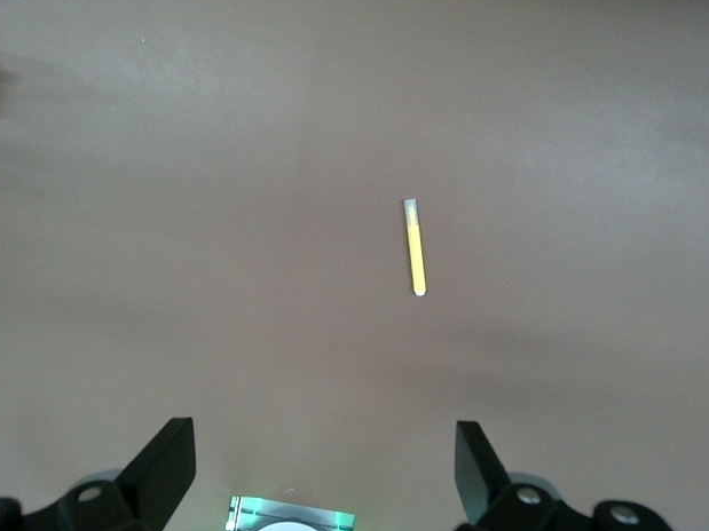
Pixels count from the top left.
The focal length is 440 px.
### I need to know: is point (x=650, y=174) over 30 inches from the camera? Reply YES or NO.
NO.

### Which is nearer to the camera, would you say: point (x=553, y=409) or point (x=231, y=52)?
Point (x=231, y=52).

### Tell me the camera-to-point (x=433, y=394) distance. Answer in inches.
25.5 inches.

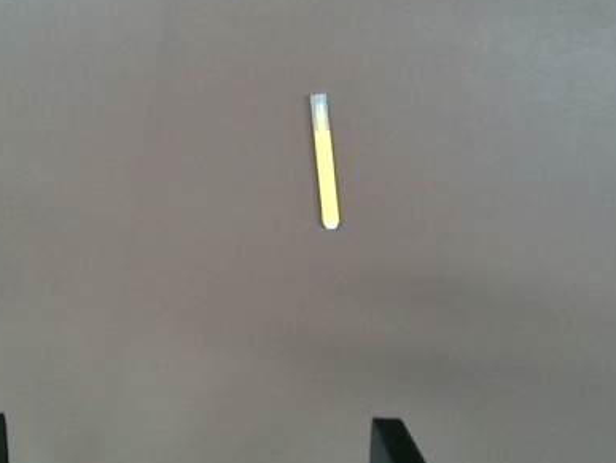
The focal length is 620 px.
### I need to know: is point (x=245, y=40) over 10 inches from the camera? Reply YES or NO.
YES.

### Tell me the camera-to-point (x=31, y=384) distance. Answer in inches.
25.0 inches.

